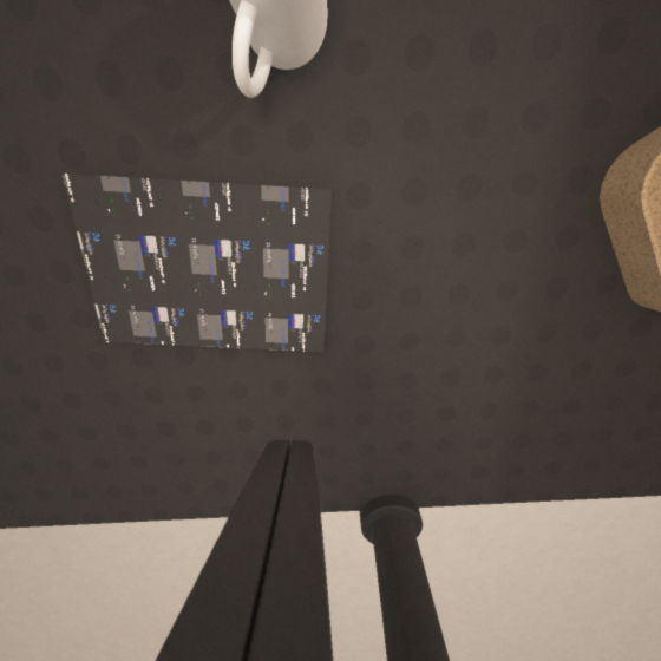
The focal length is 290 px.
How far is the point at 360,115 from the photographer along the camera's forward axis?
0.257 metres

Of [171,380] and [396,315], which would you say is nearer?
[396,315]

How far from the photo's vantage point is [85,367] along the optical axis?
348mm

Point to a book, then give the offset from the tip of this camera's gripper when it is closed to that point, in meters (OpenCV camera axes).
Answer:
(204, 261), offset (-0.112, -0.099, 0.207)

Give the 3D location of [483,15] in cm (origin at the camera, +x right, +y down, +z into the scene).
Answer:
(12.1, -24.9, 23.3)

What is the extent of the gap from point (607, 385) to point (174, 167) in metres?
0.536

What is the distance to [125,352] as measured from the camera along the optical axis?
341 mm

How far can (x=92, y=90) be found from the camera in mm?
250

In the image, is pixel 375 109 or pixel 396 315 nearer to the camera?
pixel 375 109

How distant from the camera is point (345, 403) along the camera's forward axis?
0.368 meters

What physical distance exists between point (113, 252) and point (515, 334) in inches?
16.87

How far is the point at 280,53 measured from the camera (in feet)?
0.724

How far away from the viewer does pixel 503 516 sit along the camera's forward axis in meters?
1.579

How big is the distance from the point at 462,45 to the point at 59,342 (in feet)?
1.619

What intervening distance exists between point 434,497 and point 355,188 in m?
0.427

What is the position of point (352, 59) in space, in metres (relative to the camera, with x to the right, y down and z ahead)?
(0.018, -0.223, 0.243)

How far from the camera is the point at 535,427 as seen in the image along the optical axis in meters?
0.383
